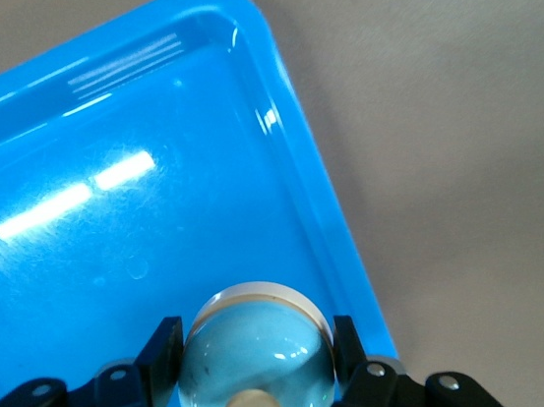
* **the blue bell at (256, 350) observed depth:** 12.8cm.
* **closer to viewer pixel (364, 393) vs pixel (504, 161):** Pixel (364, 393).
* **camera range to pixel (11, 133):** 23.7cm.
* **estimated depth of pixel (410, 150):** 22.5cm.
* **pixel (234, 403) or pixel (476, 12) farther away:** Pixel (476, 12).
